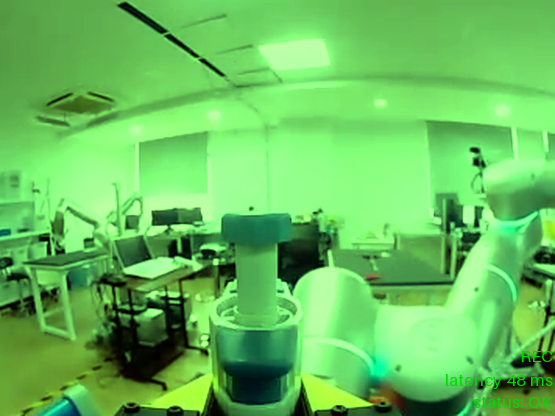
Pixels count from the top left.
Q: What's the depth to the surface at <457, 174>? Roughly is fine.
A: I'd say 4.8 meters.
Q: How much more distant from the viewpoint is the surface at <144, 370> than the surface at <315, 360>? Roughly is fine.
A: Close to 1.8 meters.
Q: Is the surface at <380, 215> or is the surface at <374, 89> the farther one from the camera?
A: The more distant is the surface at <380, 215>.
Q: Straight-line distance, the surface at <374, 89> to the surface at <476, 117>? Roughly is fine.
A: 2.0 meters
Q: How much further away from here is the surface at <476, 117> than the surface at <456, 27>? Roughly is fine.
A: Close to 2.3 meters.
